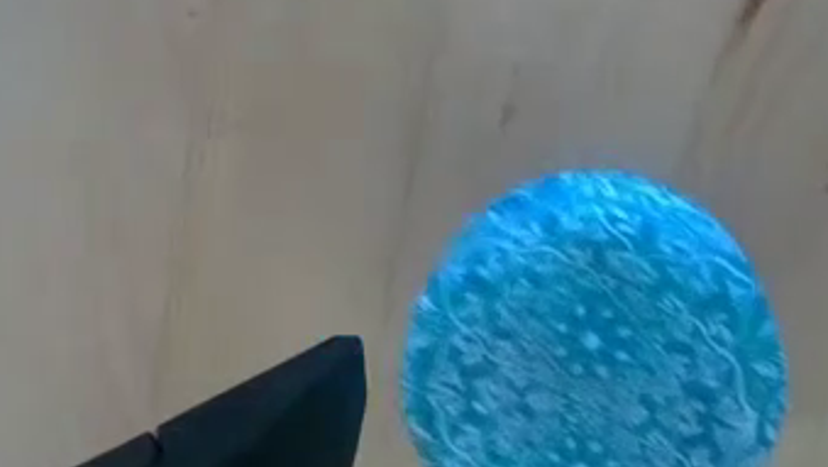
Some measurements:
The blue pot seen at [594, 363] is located 0.4 cm from the end effector's fingertips.
